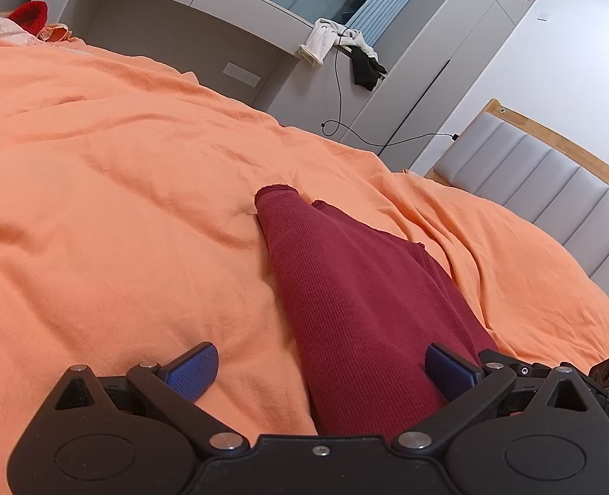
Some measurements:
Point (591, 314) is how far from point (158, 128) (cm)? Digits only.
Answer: 77.5
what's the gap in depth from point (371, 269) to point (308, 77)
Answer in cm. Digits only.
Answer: 137.3
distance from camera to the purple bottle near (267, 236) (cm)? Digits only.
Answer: not visible
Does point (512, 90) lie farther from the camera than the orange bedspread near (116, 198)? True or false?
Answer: true
